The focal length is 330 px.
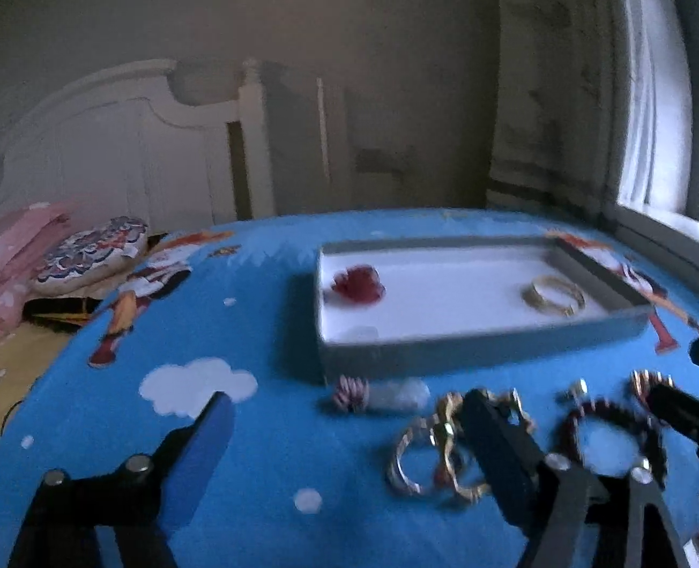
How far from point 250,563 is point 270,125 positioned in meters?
1.026

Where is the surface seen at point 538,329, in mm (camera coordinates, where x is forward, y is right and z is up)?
(192, 125, -28)

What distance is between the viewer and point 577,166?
1.944ft

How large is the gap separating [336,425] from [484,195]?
105.8 centimetres

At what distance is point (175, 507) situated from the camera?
0.188 feet

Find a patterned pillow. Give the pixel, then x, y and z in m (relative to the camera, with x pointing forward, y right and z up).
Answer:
[92,254], at (0.595, -0.593, 0.081)

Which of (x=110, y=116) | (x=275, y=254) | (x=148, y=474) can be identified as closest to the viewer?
(x=148, y=474)

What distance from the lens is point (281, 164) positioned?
962mm

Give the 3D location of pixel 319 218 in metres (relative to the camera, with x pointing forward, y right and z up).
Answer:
(0.533, -0.049, 0.107)

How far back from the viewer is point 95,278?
590 millimetres

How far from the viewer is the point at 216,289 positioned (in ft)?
1.083

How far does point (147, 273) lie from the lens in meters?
0.367

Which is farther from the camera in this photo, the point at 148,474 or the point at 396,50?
the point at 396,50

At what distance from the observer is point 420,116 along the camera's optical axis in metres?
0.928

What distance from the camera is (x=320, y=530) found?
0.113 meters

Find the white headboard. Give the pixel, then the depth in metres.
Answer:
(135, 144), 0.857 metres

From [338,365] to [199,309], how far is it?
0.573ft

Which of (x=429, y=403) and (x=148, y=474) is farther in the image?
(x=429, y=403)

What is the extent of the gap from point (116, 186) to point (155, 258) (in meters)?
0.782
